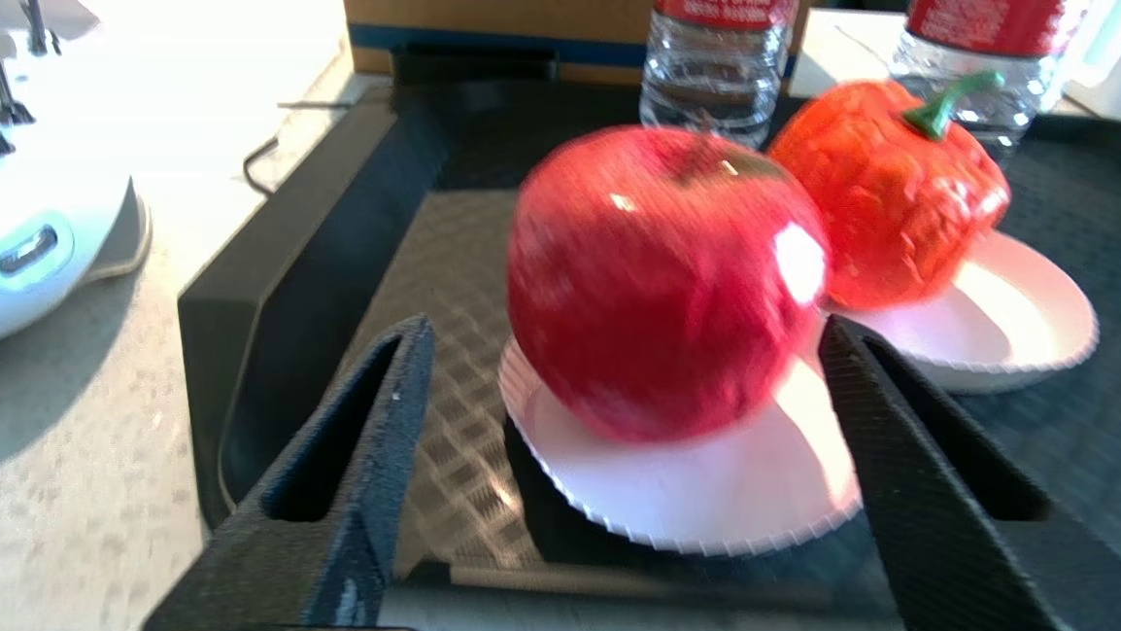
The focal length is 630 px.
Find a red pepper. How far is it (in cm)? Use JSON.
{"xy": [886, 193], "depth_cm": 18.4}
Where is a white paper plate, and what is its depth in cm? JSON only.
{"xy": [691, 496], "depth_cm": 15.3}
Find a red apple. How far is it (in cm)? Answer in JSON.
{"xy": [667, 282], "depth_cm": 12.5}
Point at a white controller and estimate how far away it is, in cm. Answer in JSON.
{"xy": [30, 215], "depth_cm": 17.1}
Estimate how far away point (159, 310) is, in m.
0.215
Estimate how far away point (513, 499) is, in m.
0.158
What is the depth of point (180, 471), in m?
0.166
